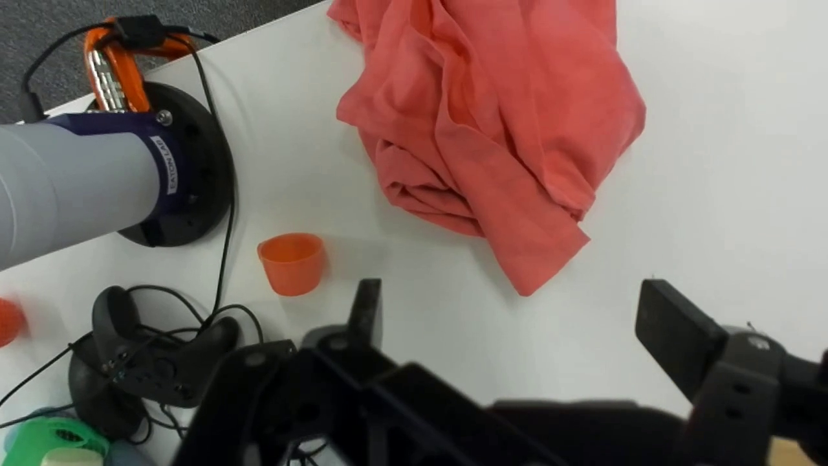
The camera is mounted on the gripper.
the orange-red cup at pixel 292,253 aperture needed (millimetres): 54
